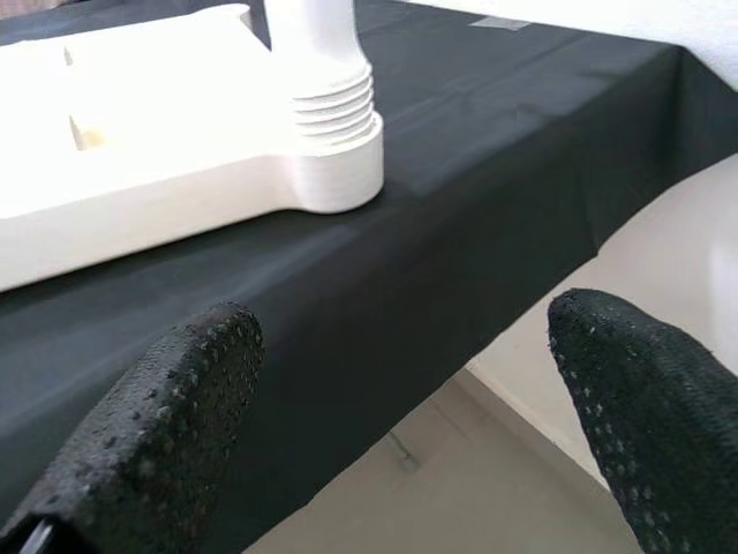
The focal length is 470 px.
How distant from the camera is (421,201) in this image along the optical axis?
0.839ft

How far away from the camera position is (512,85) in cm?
37.4

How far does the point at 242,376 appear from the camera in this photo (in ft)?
0.30

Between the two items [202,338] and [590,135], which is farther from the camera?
[590,135]

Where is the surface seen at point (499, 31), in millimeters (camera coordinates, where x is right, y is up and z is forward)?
(139, 267, 503)

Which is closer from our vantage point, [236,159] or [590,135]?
[236,159]

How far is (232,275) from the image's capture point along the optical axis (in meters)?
0.22

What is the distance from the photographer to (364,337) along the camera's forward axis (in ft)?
0.80

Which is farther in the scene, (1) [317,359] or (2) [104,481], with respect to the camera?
(1) [317,359]

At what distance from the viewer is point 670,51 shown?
40.2 cm

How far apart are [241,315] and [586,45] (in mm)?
473

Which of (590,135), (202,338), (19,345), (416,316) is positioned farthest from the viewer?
(590,135)

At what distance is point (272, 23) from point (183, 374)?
197 millimetres

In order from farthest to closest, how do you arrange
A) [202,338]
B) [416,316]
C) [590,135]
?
[590,135], [416,316], [202,338]

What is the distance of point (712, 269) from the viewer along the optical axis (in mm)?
472

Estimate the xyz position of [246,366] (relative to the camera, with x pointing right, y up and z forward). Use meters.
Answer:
(-0.025, -0.018, 0.093)

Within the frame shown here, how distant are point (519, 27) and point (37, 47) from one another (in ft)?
1.50

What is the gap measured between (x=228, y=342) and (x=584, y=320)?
6.6 centimetres

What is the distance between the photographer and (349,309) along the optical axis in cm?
23.4

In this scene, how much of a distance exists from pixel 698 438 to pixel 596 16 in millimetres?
523

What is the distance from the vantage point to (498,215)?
0.29 metres

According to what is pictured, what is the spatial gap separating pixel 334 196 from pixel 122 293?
0.374 ft

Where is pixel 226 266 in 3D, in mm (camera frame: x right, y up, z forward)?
(-72, 5, 229)
